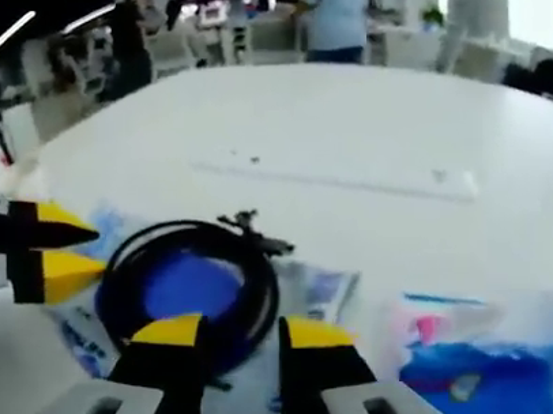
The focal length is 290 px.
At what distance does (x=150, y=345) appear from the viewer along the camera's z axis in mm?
80

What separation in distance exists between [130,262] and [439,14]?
3.506m

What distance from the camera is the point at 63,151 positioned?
40.8 cm

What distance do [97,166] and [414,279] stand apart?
15.46 inches

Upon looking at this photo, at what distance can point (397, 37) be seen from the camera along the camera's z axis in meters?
2.266

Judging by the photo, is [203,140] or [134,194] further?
[203,140]

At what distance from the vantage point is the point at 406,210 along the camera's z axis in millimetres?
229

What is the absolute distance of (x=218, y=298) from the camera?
0.154m

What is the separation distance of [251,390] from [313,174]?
0.207m

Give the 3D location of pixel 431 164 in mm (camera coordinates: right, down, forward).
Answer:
(173, -44, 285)

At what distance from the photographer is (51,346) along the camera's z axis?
0.443 ft

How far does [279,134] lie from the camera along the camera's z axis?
1.202 feet

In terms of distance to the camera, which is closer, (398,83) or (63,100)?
(398,83)

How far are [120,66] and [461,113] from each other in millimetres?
3461

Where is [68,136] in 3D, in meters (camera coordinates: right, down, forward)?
(-0.429, -0.143, 0.474)

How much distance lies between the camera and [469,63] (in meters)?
2.116

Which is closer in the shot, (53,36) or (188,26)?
(188,26)
